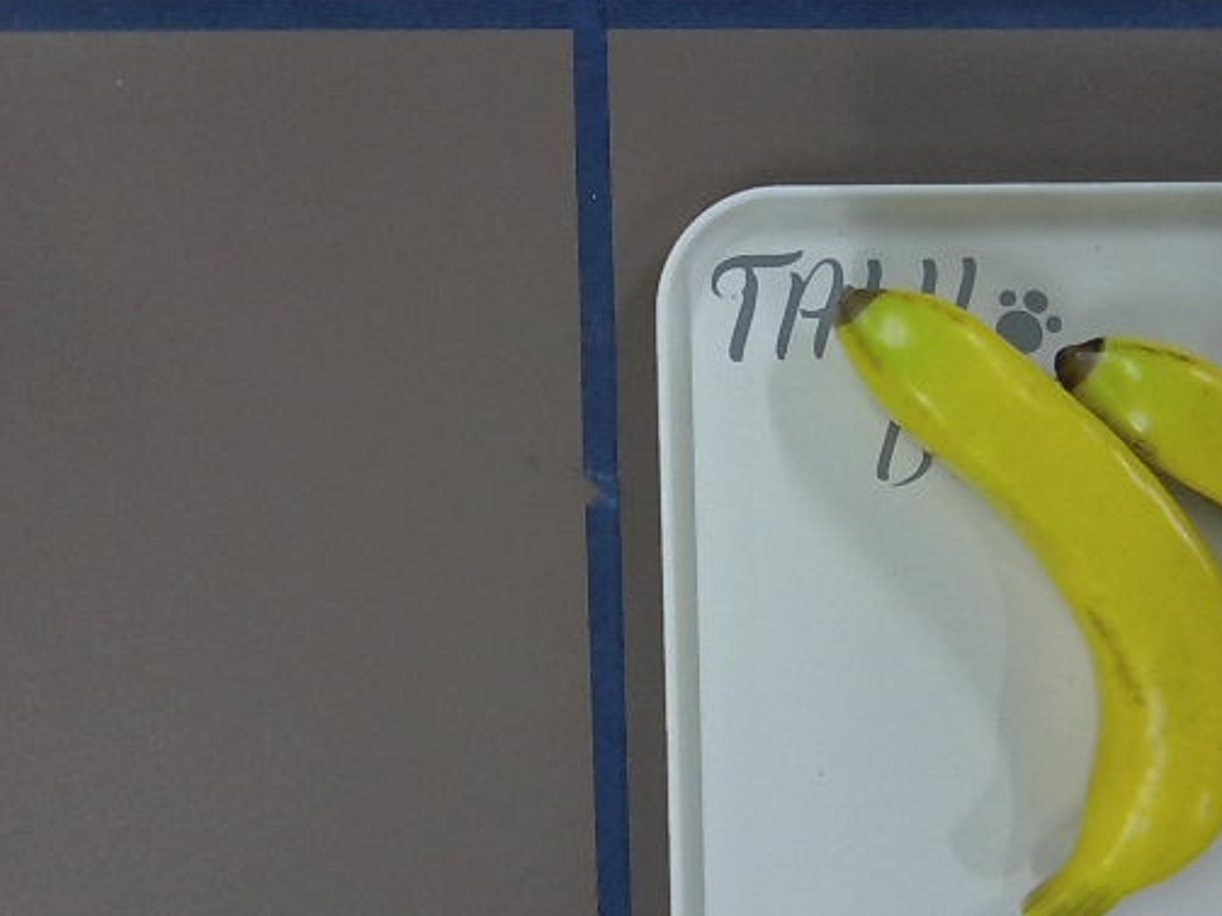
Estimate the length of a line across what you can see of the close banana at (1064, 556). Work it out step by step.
Actual size ≈ 16.2 cm
Edge pixels: (993, 331), (1166, 876)
Apparent size = √((1166 − 993)² + (876 − 331)²) = 572 px
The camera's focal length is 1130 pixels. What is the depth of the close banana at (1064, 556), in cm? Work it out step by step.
Distance = focal length × actual size ÷ apparent size = 1130 × 16.2 ÷ 572 = 32.0 cm
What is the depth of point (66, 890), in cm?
32.0
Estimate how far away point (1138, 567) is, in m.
0.31
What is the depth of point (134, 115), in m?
0.31
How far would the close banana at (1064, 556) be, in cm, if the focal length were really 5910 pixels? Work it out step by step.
Distance = focal length × actual size ÷ apparent size = 5910 × 16.2 ÷ 572 = 167.4 cm
